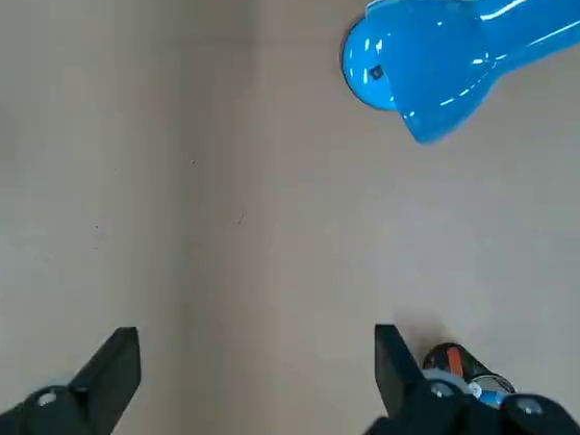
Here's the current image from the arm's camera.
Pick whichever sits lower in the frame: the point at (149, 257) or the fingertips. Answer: The fingertips.
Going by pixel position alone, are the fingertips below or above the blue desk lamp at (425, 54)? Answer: Below.
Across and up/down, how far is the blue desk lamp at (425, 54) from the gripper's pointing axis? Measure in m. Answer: Right: 0.097 metres / up: 0.125 metres.
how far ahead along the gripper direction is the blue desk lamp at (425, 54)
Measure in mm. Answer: 109 millimetres.
